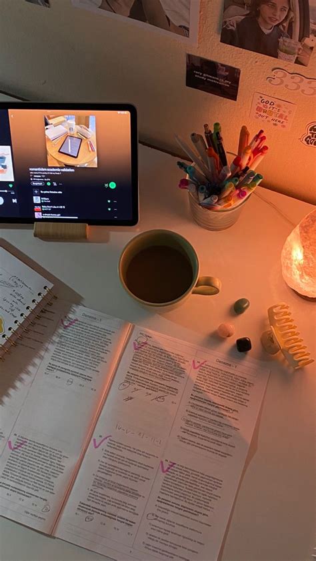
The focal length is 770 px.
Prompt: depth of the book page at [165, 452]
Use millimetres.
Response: 927 mm from the camera.

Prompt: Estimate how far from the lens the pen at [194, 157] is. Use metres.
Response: I'd estimate 0.954 m.

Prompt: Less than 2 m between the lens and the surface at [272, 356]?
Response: yes

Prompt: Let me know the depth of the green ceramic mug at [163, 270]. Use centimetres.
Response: Roughly 97.5 cm.

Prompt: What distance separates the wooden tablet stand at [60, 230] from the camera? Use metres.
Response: Around 1.024 m.

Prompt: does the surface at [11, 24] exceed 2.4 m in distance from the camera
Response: no

